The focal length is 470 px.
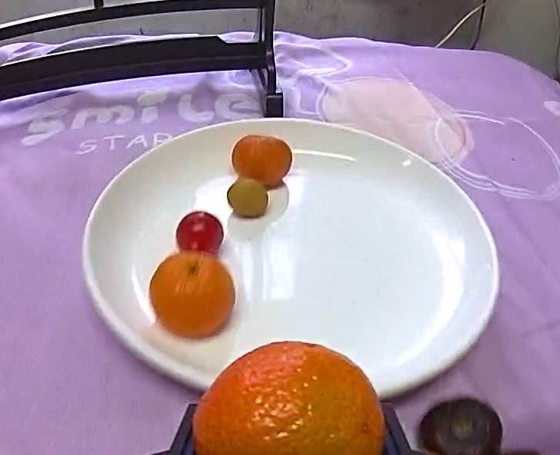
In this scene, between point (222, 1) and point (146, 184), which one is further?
point (222, 1)

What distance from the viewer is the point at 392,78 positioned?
1.711 feet

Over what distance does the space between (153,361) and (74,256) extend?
129mm

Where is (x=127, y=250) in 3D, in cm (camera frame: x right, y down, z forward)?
(-9.6, 1.3, 28.9)

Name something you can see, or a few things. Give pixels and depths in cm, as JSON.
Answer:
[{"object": "orange", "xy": [287, 426], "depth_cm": 8.4}, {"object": "white plate", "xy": [372, 273], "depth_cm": 29.3}, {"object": "olive-green fruit", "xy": [247, 196], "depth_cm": 32.1}, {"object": "cherry tomato", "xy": [199, 232], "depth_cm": 27.8}]

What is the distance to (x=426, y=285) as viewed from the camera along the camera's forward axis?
0.286m

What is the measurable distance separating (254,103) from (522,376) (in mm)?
354

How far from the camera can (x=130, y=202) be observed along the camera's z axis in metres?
0.310

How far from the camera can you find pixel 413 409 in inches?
8.90

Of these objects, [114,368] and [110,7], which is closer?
[114,368]

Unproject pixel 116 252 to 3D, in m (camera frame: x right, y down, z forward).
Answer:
(-0.101, 0.013, 0.281)

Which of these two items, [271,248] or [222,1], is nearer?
[271,248]

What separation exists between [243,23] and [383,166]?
0.840 m

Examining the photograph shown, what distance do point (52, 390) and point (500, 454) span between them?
0.771 ft

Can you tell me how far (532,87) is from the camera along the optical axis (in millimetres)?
569

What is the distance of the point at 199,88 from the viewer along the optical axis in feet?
1.596

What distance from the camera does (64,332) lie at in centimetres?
24.8

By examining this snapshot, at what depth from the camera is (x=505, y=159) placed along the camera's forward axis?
1.383 feet
